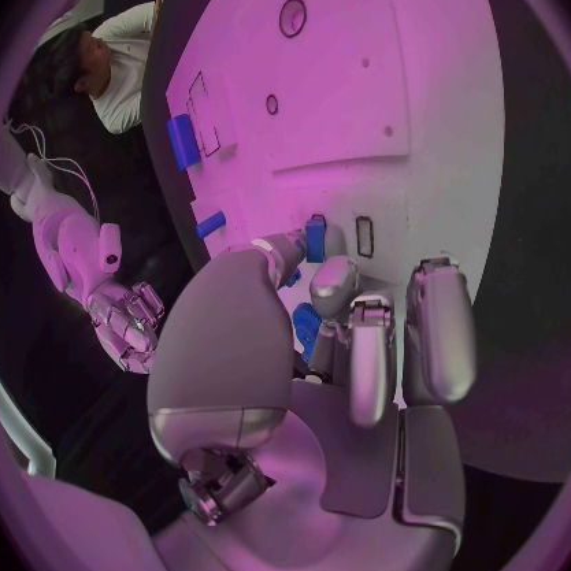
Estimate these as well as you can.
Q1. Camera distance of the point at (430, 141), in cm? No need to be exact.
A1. About 7 centimetres

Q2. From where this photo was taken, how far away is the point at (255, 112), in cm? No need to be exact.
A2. About 13 centimetres

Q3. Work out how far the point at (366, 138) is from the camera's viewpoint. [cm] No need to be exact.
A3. About 8 centimetres

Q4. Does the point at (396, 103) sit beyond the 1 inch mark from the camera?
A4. Yes

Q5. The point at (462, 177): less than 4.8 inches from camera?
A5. Yes

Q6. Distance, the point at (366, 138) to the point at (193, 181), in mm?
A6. About 286 millimetres

